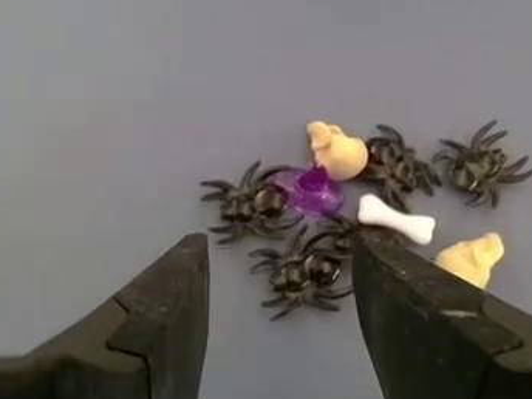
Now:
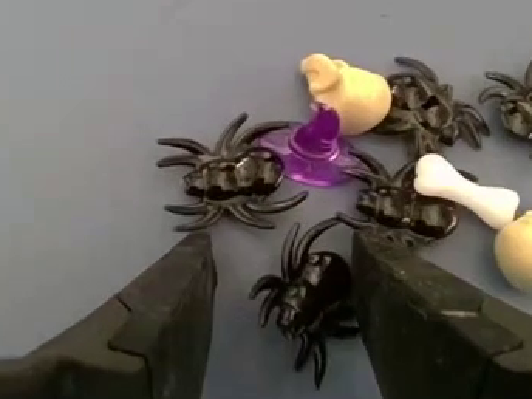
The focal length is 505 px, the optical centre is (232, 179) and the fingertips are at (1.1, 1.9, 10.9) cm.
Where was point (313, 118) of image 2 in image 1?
[311, 167]
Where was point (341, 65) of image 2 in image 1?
[334, 130]
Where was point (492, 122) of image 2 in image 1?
[443, 177]
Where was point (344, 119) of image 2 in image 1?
[330, 170]
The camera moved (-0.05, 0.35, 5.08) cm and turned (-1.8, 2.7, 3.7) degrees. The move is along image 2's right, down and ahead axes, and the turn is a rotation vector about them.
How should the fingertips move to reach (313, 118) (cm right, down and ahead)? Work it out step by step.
Same point in image 1: (311, 167)
Lens distortion: small
Corrected for the turn = (311, 167) rotated by (1.8, -2.7, -3.7) degrees = (285, 147)
Disparity in y = 147 - 118 = 29 px
Pixels from centre = 147 - 179 = -32 px
Depth = (focal length · move down - pixels from centre · move ahead) / disparity = (505 · 0.35 - (-32) · 5.08) / 29 = (176.75 - (-162.56)) / 29 = 339.31 / 29 = 11.7 cm
Right of the camera = (x - centre x) · depth / focal length = (313 - 232) · 11.7 / 505 = 1.9 cm
Down from the camera = (y - centre y) · depth / focal length = (118 - 179) · 11.7 / 505 = -1.4 cm
From the fingertips = (right, down, depth) - fingertips = (1.9, -1.4, 11.7) - (1.1, 1.9, 10.9) = (0.8, -3.3, 0.8) cm
If I closed now, would that point be between the fingertips? no
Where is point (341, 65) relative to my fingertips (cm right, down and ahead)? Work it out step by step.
Same point in image 1: (334, 130)
Lens distortion: small
Corrected for the turn = (334, 130) rotated by (1.8, -2.7, -3.7) degrees = (306, 109)
Disparity in y = 109 - 65 = 44 px
Pixels from centre = 109 - 179 = -70 px
Depth = (focal length · move down - pixels from centre · move ahead) / disparity = (505 · 0.35 - (-70) · 5.08) / 44 = (176.75 - (-355.6)) / 44 = 532.35 / 44 = 12.1 cm
Right of the camera = (x - centre x) · depth / focal length = (341 - 232) · 12.1 / 505 = 2.6 cm
Down from the camera = (y - centre y) · depth / focal length = (65 - 179) · 12.1 / 505 = -2.7 cm
From the fingertips = (right, down, depth) - fingertips = (2.6, -2.7, 12.1) - (1.1, 1.9, 10.9) = (1.5, -4.6, 1.2) cm
If I closed now, would that point be between the fingertips? no
